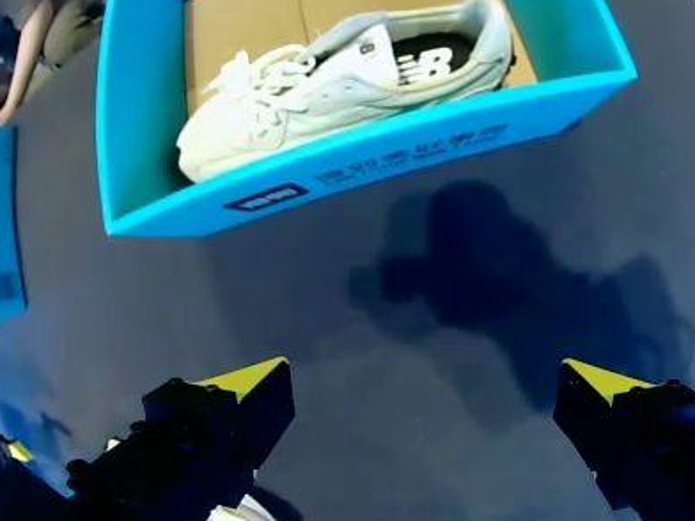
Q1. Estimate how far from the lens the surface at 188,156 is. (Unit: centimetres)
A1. 29.0

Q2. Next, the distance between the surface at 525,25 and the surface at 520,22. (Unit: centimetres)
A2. 1.2

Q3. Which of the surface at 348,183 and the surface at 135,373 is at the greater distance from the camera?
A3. surface at 135,373

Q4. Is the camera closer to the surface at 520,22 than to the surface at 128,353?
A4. yes

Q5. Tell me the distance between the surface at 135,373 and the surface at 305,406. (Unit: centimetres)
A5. 22.3

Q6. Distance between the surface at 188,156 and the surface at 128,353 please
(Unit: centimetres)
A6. 26.1

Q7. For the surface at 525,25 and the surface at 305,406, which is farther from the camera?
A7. surface at 305,406

